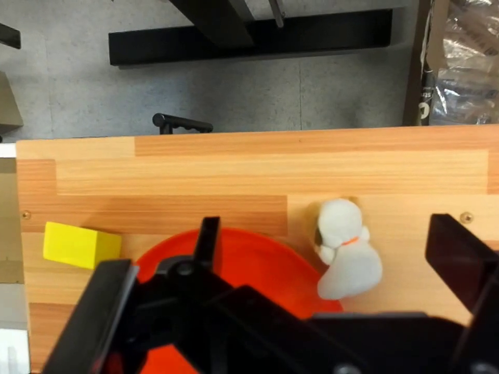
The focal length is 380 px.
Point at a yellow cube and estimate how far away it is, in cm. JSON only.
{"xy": [80, 247], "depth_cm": 26.7}
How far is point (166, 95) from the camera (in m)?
0.884
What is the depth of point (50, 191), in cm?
31.1
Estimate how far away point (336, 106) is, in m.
0.821
